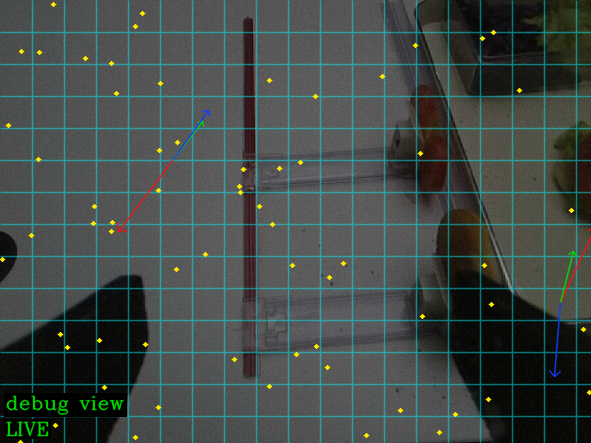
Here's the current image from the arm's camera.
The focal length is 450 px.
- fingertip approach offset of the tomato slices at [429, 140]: 24.0 cm
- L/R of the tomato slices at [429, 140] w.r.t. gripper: right
